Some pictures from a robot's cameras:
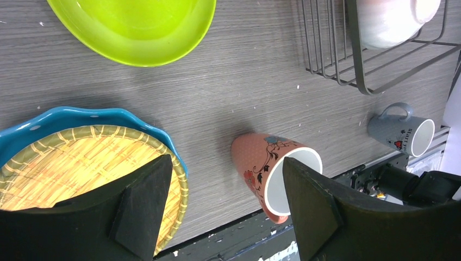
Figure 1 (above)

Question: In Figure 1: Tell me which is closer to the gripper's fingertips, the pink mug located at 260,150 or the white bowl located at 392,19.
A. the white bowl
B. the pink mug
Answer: B. the pink mug

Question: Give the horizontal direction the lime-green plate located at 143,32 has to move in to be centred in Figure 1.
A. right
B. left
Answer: A. right

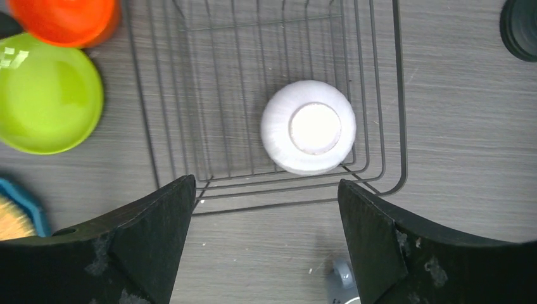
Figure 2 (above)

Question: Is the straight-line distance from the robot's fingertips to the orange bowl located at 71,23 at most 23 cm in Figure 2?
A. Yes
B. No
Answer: B. No

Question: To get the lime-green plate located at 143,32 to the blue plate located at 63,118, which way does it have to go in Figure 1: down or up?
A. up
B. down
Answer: B. down

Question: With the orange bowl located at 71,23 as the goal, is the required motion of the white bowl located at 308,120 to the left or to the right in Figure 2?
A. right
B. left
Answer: B. left

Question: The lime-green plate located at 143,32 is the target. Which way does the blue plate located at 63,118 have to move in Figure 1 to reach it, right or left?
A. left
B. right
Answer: B. right

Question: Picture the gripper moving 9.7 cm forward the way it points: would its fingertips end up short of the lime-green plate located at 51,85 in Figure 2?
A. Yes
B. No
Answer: A. Yes

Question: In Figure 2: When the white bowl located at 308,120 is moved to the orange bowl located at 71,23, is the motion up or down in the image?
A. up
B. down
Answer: A. up

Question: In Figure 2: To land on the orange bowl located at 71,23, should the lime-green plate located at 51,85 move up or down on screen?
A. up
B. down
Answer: A. up

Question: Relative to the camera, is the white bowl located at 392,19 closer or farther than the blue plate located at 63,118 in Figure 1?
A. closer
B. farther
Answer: B. farther

